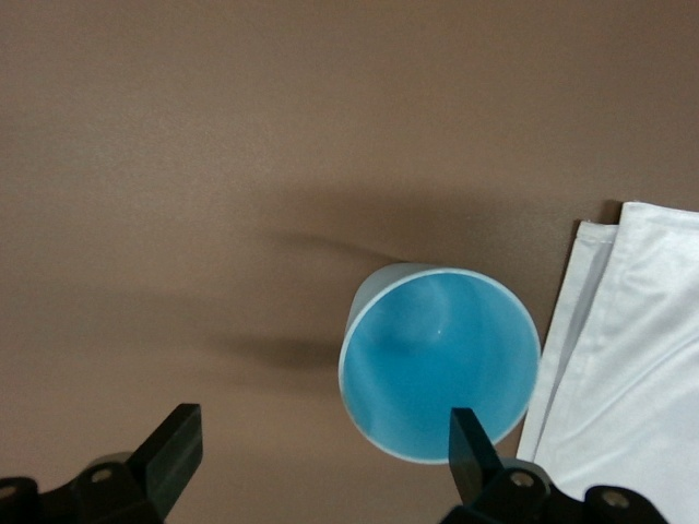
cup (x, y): [437, 361]
